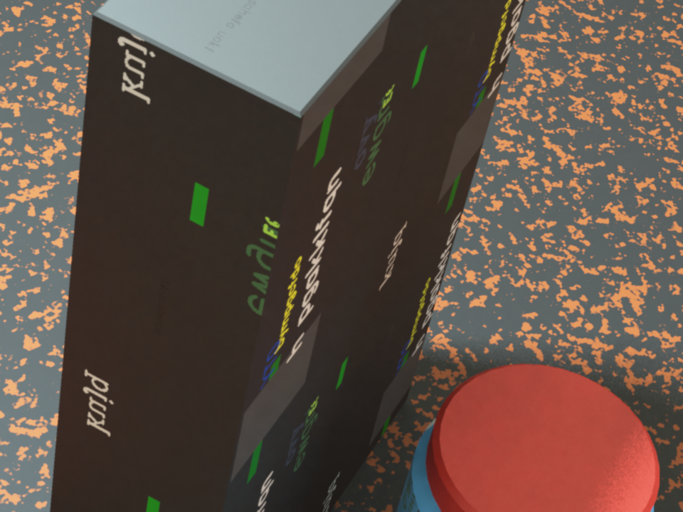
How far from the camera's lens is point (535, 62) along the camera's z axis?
3.056 ft

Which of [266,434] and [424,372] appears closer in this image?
[266,434]

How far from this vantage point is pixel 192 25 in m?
0.47

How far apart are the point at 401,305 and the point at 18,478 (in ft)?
0.53

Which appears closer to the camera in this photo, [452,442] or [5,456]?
[452,442]

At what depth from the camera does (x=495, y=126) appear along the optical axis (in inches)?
35.35

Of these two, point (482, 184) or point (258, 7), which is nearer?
point (258, 7)

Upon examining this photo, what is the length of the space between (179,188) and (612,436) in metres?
0.20

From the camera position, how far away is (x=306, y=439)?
2.092ft

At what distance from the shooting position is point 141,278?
524 mm

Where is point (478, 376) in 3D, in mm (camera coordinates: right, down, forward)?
(44, 39, 642)

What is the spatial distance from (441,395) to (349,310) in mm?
191

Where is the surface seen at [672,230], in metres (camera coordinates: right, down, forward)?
(0.146, -0.011, 0.871)

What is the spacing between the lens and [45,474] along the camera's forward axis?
73.4cm

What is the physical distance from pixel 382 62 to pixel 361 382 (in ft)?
0.65

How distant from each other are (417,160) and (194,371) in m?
0.10

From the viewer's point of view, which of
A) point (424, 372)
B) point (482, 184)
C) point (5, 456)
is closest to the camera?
point (5, 456)

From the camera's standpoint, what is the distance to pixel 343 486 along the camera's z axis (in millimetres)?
742

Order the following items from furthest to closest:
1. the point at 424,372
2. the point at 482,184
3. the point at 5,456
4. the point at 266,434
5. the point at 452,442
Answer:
1. the point at 482,184
2. the point at 424,372
3. the point at 5,456
4. the point at 452,442
5. the point at 266,434

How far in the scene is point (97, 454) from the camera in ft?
1.93

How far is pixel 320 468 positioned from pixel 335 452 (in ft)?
0.04

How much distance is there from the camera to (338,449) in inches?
27.47

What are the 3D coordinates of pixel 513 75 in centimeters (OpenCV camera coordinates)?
(8.0, -8.4, 92.3)
